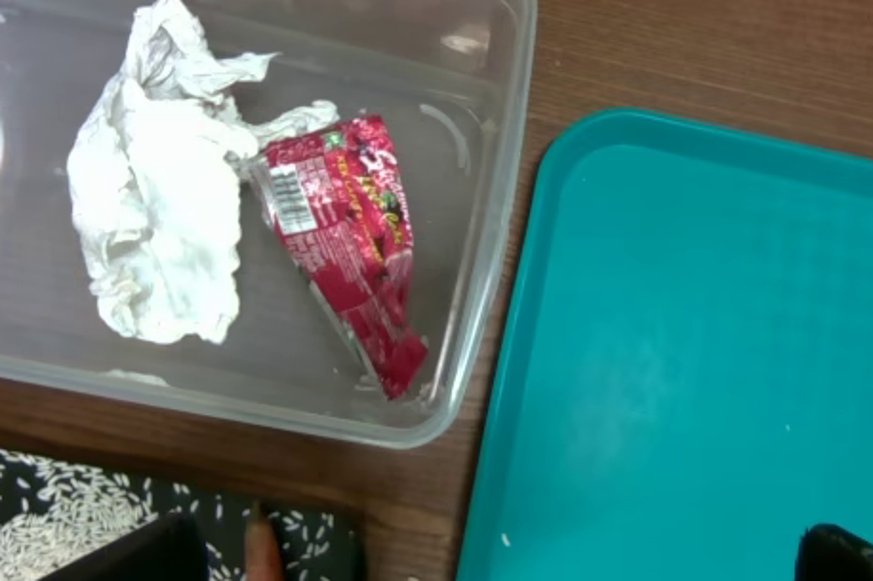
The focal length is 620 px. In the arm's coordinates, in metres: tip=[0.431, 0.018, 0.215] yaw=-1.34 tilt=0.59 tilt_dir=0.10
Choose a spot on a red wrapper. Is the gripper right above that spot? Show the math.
Red wrapper: pixel (324, 174)
Spot straight below the gripper: (464, 450)
Offset right in the image ~ -0.069 m
Offset up in the image ~ 0.131 m
Image right, in the arm's axes = (cos(yaw), sin(yaw)) = (cos(-1.34), sin(-1.34)) = (0.229, -0.973)
Image up, in the arm's axes = (-sin(yaw), cos(yaw)) = (0.973, 0.229)
Move = offset right * image right + offset up * image up = -0.069 * (0.229, -0.973) + 0.131 * (0.973, 0.229) = (0.112, 0.097) m
New position = tip + move = (0.431, 0.018) + (0.112, 0.097) = (0.543, 0.115) m
Distance to move = sqrt(0.112**2 + 0.097**2) = 0.148 m
Lined up (within 0.02 m)? 0.148 >= 0.02, so no
